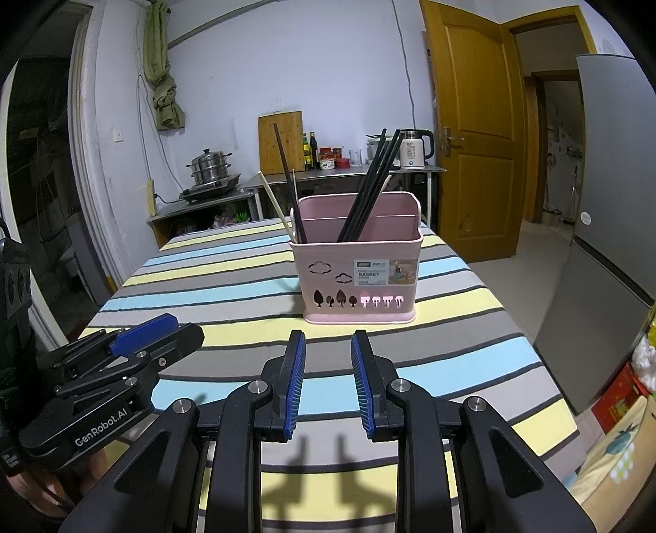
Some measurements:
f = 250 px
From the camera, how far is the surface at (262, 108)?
~145 centimeters
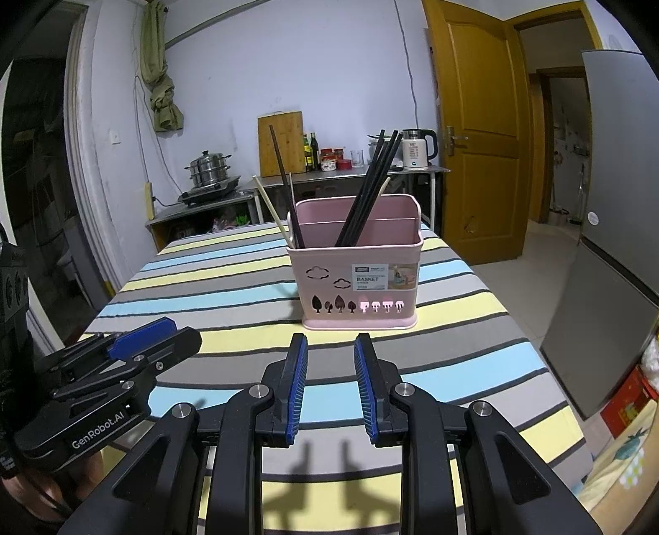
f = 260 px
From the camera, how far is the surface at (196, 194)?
~132 centimeters
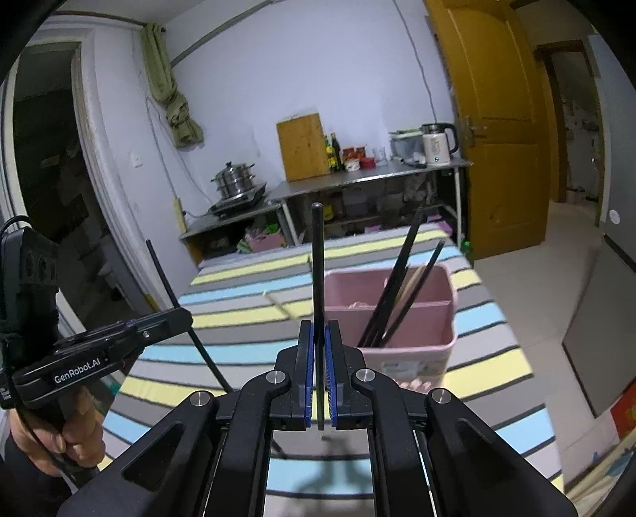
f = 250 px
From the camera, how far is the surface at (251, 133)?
~154 centimeters
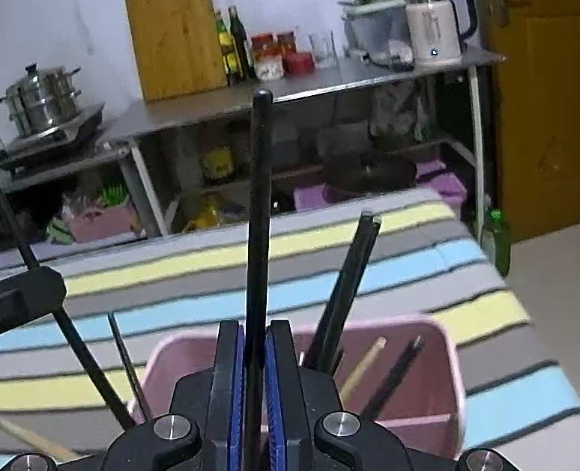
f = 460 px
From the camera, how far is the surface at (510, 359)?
~34 centimeters
